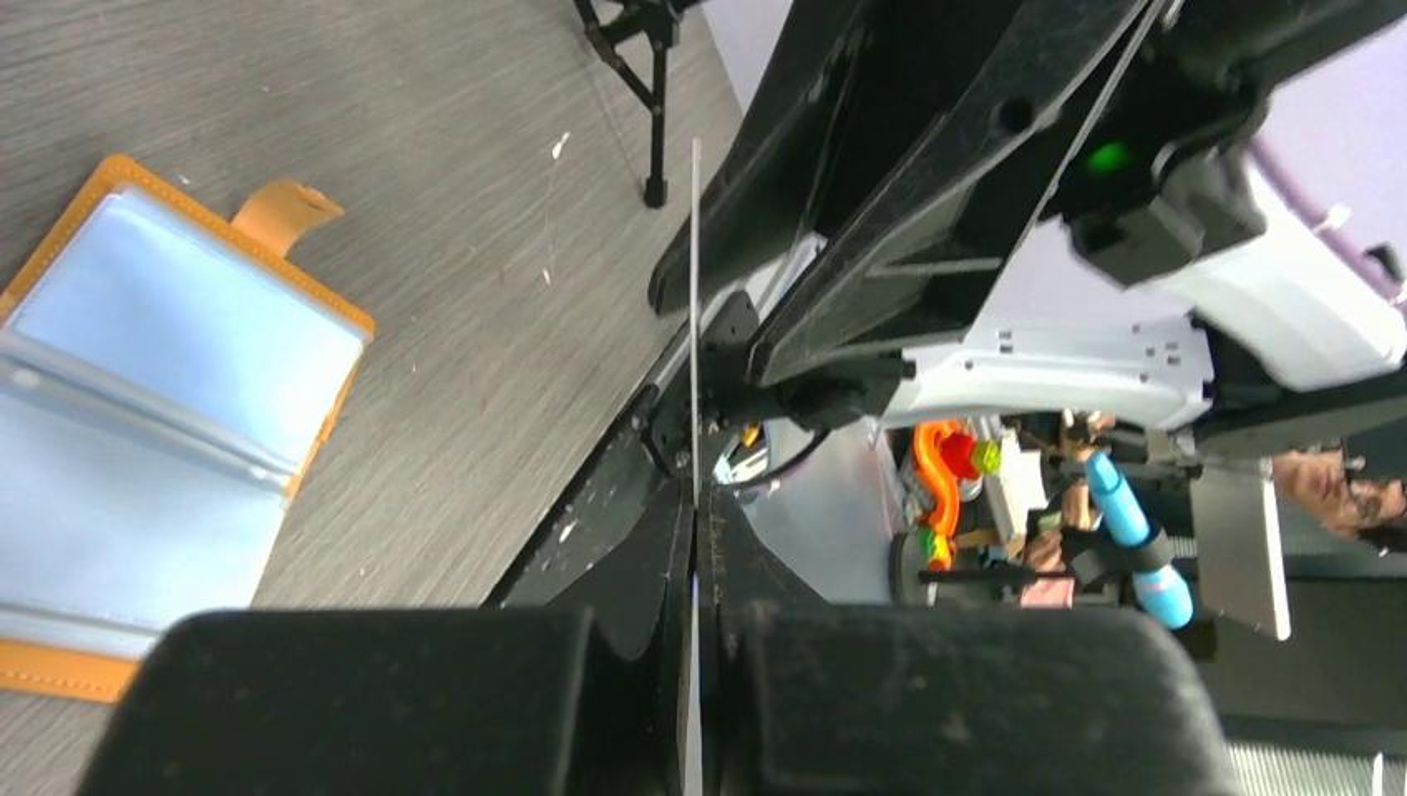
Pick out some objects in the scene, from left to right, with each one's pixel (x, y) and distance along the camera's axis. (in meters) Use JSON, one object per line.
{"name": "orange leather notebook", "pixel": [170, 380], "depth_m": 0.233}
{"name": "blue cylinder", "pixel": [1163, 592], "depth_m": 0.723}

